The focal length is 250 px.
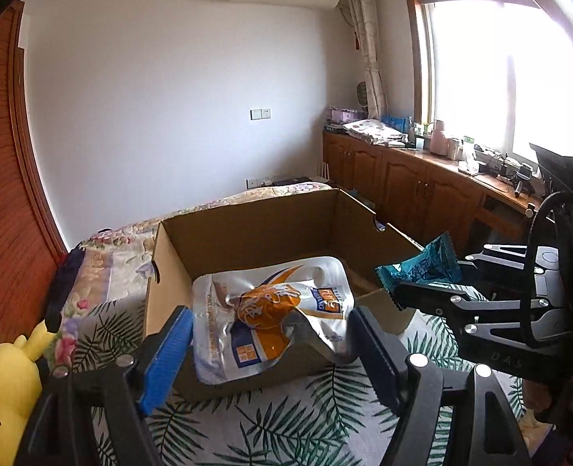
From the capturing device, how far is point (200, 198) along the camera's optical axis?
200.5 centimetres

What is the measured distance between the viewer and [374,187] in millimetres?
1760

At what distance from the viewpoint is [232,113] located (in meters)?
1.777

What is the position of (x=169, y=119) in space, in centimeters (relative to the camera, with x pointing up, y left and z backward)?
(87.1, 87.1, -158.2)

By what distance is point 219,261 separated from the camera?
407mm

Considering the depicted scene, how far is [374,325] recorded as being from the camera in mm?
93

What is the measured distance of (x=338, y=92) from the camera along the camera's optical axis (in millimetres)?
2030

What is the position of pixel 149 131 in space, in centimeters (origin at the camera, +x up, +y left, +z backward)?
(78.0, 101.9, -155.8)

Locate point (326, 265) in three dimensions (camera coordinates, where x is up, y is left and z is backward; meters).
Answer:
(-0.018, -0.022, -0.135)

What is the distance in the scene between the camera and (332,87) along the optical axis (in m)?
1.982

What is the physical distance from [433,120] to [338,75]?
0.958 metres

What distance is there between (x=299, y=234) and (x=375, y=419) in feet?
1.044

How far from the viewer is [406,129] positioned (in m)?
1.617

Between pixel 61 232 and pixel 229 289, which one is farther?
pixel 61 232

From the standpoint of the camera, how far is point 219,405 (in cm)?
22.1

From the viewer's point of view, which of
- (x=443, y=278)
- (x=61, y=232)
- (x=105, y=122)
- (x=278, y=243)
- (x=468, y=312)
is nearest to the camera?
(x=468, y=312)

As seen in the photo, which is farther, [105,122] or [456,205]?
[105,122]

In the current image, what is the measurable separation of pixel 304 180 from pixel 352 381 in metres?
2.113

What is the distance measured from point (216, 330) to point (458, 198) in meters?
1.416

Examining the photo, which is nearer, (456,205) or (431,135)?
(456,205)

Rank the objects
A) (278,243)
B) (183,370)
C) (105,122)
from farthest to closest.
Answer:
(105,122)
(278,243)
(183,370)

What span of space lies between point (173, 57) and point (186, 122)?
55.2cm

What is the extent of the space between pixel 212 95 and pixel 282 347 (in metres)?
1.977
